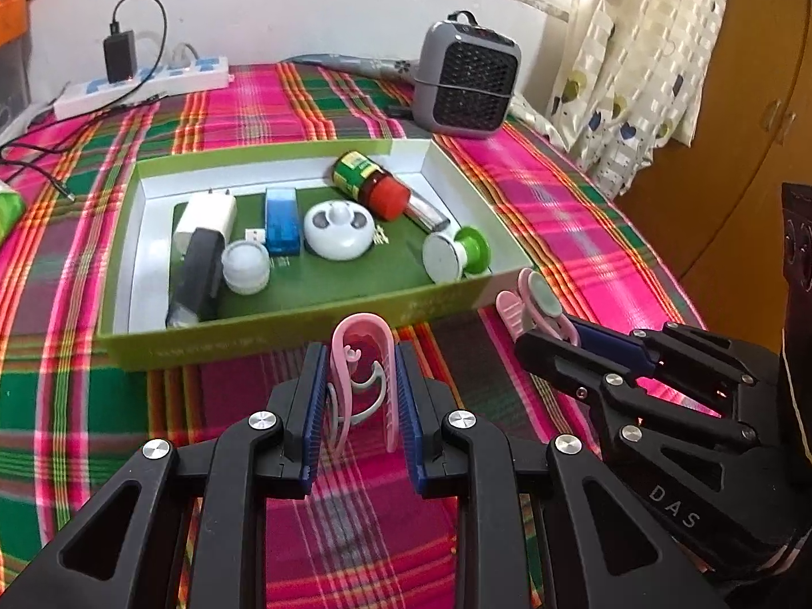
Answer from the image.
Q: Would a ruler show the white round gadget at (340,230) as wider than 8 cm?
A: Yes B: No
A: B
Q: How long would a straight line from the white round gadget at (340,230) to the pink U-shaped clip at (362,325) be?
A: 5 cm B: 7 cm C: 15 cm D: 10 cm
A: D
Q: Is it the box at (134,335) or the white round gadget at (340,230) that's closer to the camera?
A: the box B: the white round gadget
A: A
